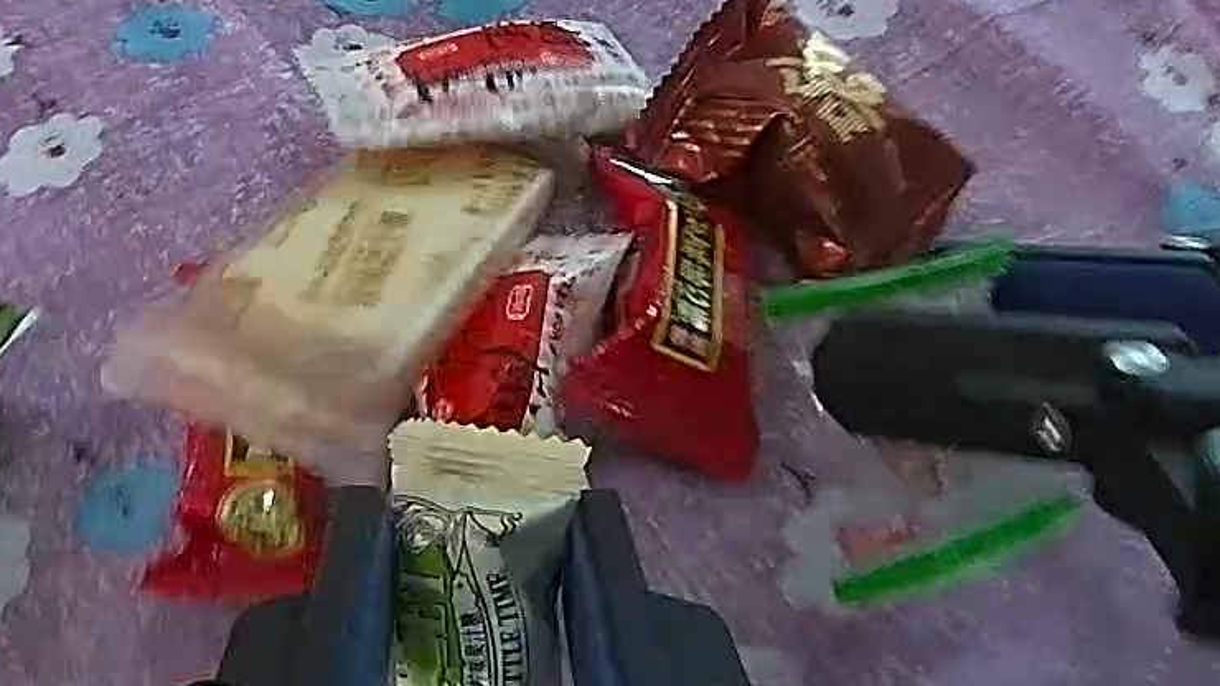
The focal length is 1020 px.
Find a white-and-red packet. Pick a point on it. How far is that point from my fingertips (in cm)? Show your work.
Where the fingertips would meet: pixel (470, 519), depth ≈ 13.1 cm
White-and-red packet: pixel (469, 79), depth ≈ 19.3 cm
Ahead = object depth − fingertip depth = 19.3 − 13.1 = 6.2 cm
Right of the fingertips ≈ 0.0 cm
Down from the fingertips ≈ -6.8 cm
Straight-line distance = √(ahead² + right² + down²) = √(6.2² + 0.0² + (-6.8)²) = 9.2 cm
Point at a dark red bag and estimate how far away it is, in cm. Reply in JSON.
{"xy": [800, 121], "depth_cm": 17.6}
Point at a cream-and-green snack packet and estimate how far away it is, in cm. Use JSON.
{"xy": [477, 650], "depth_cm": 11.0}
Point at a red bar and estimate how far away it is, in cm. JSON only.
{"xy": [668, 320], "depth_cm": 16.2}
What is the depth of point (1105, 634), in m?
0.143
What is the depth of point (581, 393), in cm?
16.0
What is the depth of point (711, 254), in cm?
17.3
